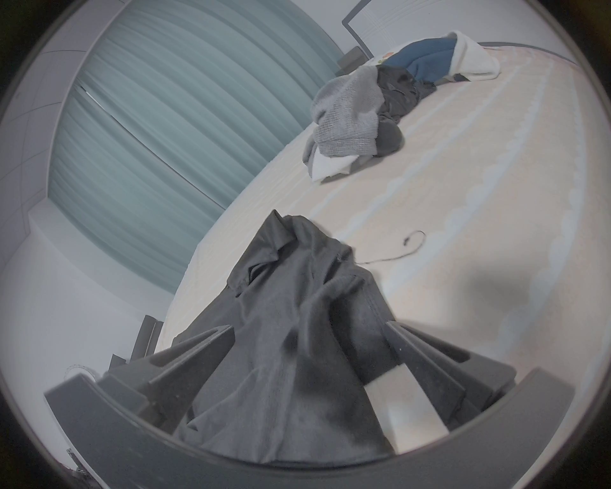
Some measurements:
Distance of the spot at pixel <243, 266> from the lens?
A) 7 cm
B) 41 cm
C) 23 cm
D) 13 cm
Answer: C
Is the separation between the spot at pixel <401, 252> and the camera under 6 cm?
A) Yes
B) No
Answer: B
hey which is further back, the spot at pixel <345, 242> or the spot at pixel <445, 267>
A) the spot at pixel <345, 242>
B) the spot at pixel <445, 267>
Answer: A
Depth reading at the spot at pixel <405, 157>?
A) 11 cm
B) 16 cm
C) 7 cm
D) 25 cm
Answer: B
Nearer to camera: the spot at pixel <244, 352>, or the spot at pixel <192, 177>?
A) the spot at pixel <192, 177>
B) the spot at pixel <244, 352>
Answer: B
Estimate the distance that separates the spot at pixel <405, 157> and the spot at pixel <401, 252>.
A) 43 cm
B) 13 cm
C) 24 cm
Answer: B
